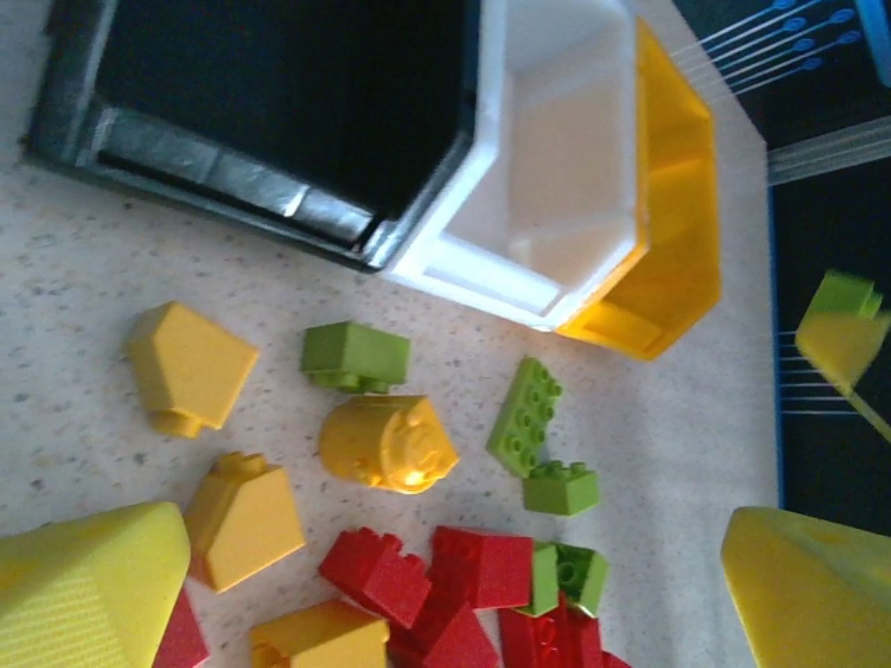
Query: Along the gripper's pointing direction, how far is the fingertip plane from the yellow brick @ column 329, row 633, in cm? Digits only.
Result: 5.5
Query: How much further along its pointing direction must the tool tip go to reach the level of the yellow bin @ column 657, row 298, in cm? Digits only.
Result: 28.6
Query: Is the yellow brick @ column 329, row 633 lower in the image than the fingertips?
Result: yes
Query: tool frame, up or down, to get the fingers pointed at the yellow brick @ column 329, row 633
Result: down
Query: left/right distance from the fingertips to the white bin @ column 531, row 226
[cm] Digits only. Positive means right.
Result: 4.4
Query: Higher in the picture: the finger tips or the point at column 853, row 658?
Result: the finger tips
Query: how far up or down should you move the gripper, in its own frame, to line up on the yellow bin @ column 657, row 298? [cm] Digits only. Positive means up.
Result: -7.9
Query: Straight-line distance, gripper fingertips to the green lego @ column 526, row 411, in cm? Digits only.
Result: 22.0
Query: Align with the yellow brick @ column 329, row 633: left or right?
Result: left
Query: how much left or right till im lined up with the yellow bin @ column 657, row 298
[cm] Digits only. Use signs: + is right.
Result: 14.3
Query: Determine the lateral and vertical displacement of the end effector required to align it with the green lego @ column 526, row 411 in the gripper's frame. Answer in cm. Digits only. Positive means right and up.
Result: [4.2, -10.7]
